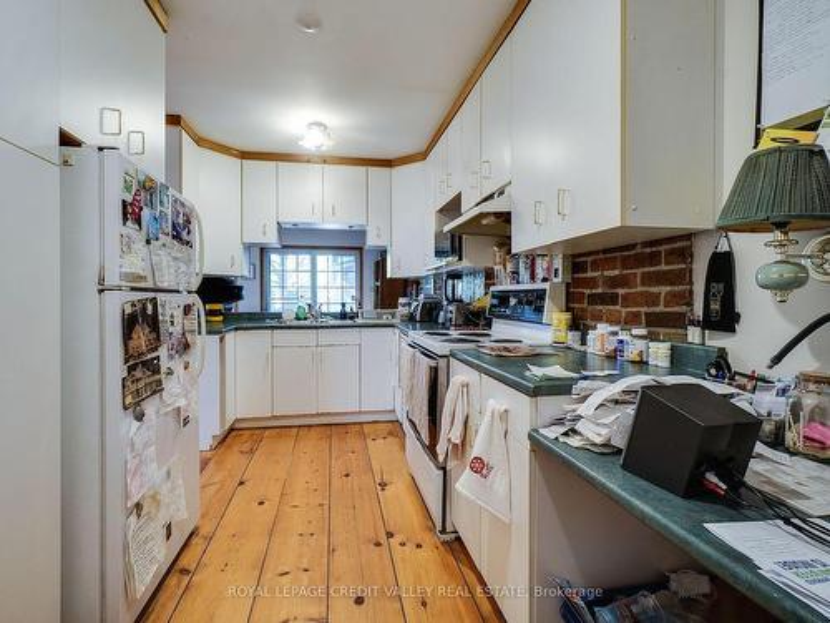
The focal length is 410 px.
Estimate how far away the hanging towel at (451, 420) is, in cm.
164.3
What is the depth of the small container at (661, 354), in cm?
138.7
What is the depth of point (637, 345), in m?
1.485
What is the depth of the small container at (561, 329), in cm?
193.8
